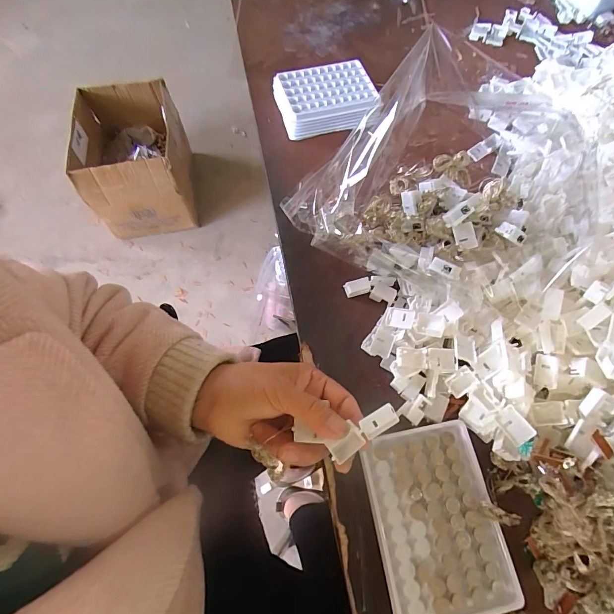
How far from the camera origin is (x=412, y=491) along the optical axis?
0.982 ft

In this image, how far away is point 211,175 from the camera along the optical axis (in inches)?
52.98

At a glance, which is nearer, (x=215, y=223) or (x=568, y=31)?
(x=568, y=31)

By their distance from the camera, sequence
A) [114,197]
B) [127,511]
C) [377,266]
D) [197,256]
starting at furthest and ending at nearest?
[197,256]
[114,197]
[377,266]
[127,511]

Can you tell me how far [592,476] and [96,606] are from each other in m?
0.337

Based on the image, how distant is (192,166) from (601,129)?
129.1cm

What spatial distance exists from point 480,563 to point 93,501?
0.276 m

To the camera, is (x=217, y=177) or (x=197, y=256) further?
(x=217, y=177)

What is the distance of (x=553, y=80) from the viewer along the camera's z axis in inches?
17.29

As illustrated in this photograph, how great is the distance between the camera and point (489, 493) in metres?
0.307

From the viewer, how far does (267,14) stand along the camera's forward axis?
74.5 cm

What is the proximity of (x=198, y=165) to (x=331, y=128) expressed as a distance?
1044 mm

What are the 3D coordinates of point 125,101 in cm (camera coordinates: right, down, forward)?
(-58.9, -67.5, 114.7)

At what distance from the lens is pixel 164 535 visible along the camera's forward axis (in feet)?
0.801

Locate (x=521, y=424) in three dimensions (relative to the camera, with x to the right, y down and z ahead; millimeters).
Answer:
(170, 91, 283)

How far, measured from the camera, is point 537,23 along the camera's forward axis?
0.561 metres

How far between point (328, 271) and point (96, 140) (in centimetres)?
124.7

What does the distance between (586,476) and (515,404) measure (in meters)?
0.072

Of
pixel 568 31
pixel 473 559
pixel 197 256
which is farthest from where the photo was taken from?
pixel 197 256

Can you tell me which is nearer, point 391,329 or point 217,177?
point 391,329

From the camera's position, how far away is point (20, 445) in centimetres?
19.5

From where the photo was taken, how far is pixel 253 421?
11.38 inches

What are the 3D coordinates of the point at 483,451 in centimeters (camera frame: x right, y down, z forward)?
(16.0, 12.8, 32.6)
